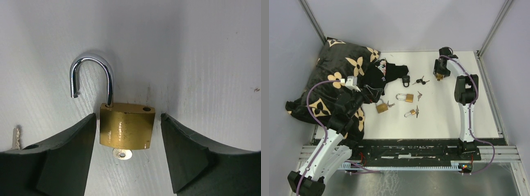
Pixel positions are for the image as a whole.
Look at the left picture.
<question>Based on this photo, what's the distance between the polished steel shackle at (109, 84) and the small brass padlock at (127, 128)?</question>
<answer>Best guess: 4.0cm.</answer>
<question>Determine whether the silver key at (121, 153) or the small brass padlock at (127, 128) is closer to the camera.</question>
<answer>The small brass padlock is the nearer one.</answer>
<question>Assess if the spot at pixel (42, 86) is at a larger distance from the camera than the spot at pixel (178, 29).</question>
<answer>Yes.</answer>
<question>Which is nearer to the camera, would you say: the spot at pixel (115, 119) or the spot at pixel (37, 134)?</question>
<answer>The spot at pixel (115, 119) is nearer.</answer>
